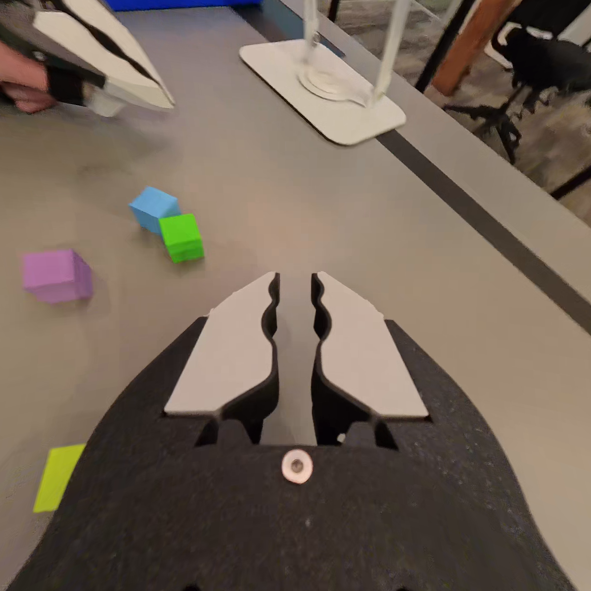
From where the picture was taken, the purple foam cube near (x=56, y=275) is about 15.8 centimeters away.
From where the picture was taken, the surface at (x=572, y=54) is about 136.4 centimeters away.
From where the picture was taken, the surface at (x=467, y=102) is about 214.3 centimeters away.
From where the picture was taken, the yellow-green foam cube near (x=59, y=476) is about 11.9 centimeters away.
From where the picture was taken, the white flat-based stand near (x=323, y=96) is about 34.5 centimeters away.
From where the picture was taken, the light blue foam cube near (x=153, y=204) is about 19.4 centimeters away.
